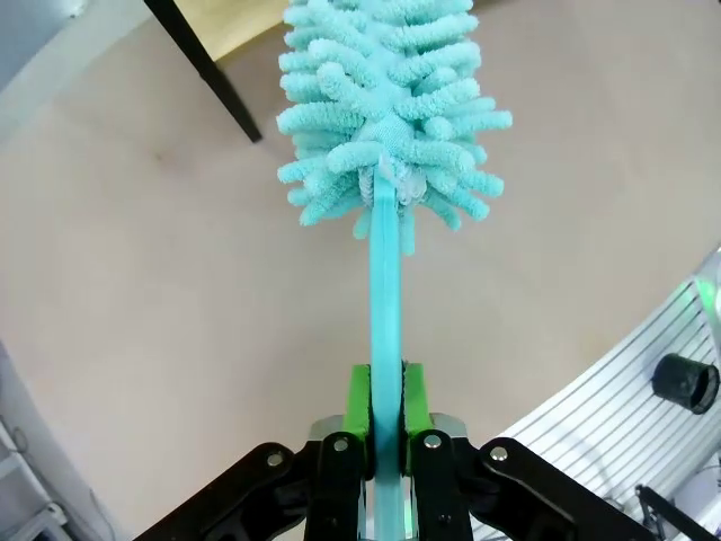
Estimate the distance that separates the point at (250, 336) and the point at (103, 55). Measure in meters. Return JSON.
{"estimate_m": 0.365}
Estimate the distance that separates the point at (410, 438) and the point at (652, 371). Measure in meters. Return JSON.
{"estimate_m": 0.656}
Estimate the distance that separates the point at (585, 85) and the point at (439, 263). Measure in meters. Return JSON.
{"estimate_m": 0.271}
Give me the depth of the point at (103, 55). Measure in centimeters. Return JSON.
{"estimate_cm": 35.3}
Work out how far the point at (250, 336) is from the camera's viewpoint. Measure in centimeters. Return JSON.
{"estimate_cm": 37.9}
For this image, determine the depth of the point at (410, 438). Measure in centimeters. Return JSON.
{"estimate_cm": 11.0}
